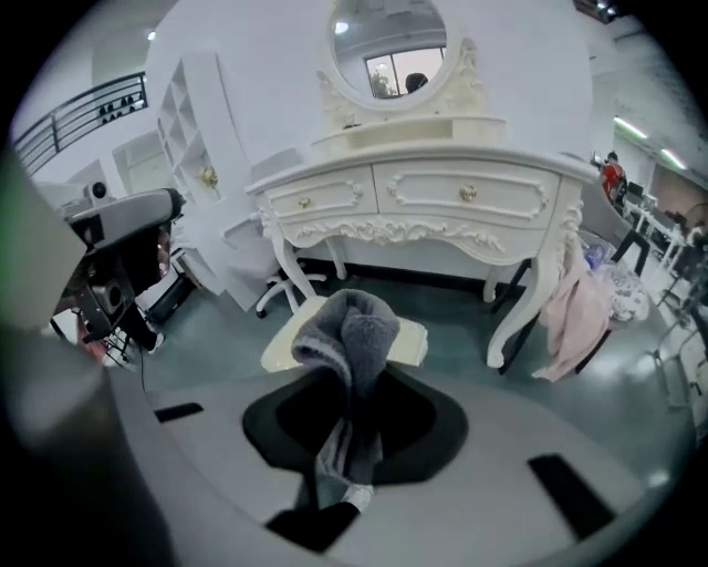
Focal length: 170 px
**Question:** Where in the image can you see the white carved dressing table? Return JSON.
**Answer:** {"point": [443, 195]}

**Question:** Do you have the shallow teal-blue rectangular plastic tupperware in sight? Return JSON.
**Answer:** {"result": false}

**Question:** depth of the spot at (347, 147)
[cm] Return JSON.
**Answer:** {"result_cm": 55.4}

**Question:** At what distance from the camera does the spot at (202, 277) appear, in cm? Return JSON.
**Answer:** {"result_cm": 131.8}

